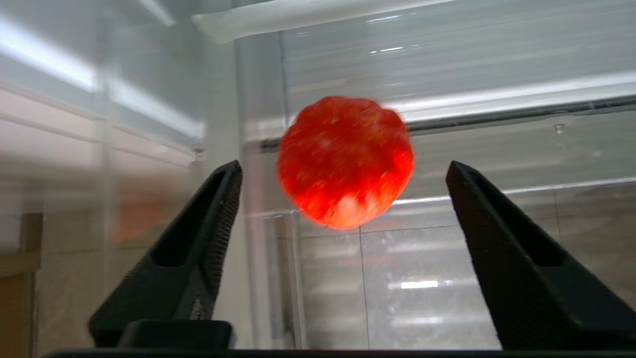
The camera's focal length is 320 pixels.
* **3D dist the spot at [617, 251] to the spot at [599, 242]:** 5.0 cm.
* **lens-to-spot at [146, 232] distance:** 114.9 cm.
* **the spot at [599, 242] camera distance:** 92.7 cm.
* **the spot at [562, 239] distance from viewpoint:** 94.3 cm.
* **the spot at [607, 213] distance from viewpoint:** 93.0 cm.
